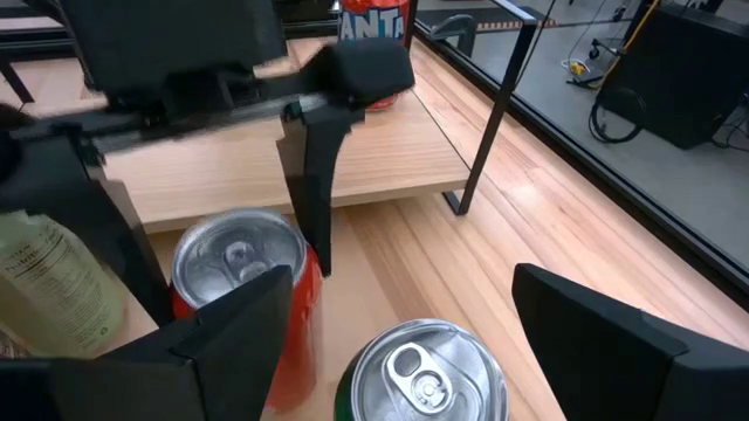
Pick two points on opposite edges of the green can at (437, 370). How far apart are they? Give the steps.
Real size ≈ 5.5 cm
Edge pixels: (345, 370), (501, 370)
Size in the image = 501 − 345 = 156 px
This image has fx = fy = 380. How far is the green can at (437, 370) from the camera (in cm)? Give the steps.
Distance from the camera = focal length × real size ÷ size in the image = 380 × 5.5 ÷ 156 = 13.4 cm
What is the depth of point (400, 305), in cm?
29.2
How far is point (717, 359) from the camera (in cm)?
5.5
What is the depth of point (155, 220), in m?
0.279
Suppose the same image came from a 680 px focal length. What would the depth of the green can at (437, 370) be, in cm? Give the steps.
Distance from the camera = focal length × real size ÷ size in the image = 680 × 5.5 ÷ 156 = 24.0 cm
